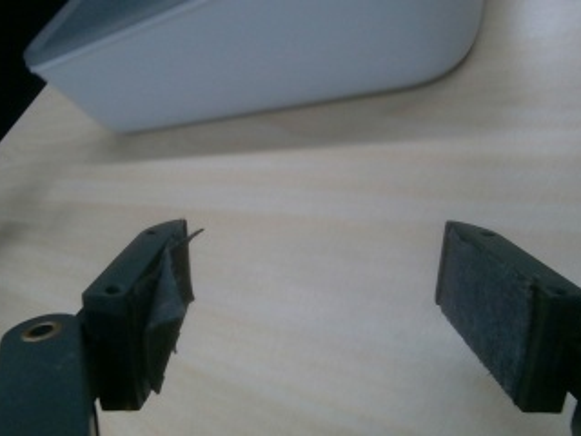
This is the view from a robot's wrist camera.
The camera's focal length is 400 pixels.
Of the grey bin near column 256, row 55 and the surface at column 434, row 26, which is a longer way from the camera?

the grey bin near column 256, row 55

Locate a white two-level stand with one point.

I can't answer that: there isn't a white two-level stand in the photo.

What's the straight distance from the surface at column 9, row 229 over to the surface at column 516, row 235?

approx. 38.4 cm

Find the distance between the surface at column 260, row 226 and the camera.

approx. 20.5 cm

